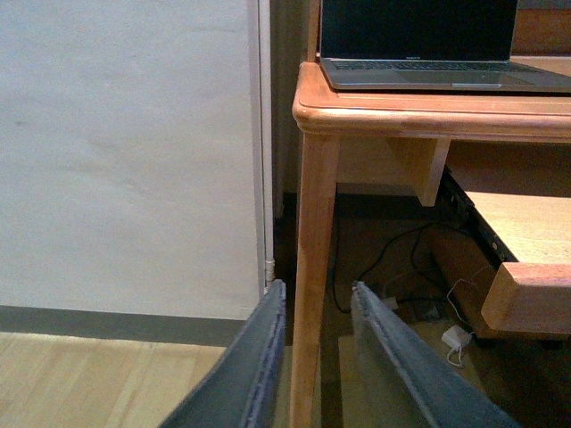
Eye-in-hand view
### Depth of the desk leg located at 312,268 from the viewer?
roughly 450 millimeters

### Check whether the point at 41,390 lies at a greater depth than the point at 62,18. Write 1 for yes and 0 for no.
1

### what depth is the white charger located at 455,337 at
roughly 1000 millimeters

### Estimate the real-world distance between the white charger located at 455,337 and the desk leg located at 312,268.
roughly 759 millimeters

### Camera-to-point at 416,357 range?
roughly 71 millimeters

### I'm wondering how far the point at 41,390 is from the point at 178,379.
roughly 338 millimeters

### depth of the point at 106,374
roughly 917 millimeters

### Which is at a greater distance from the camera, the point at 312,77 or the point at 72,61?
the point at 72,61

